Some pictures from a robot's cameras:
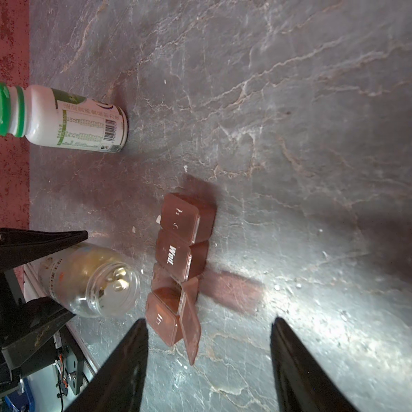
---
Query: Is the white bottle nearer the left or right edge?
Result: left
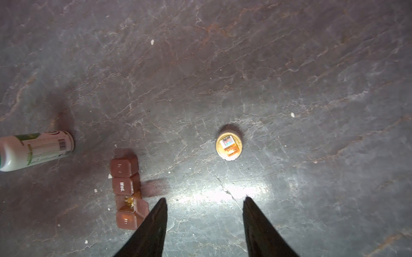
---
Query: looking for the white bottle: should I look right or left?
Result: left
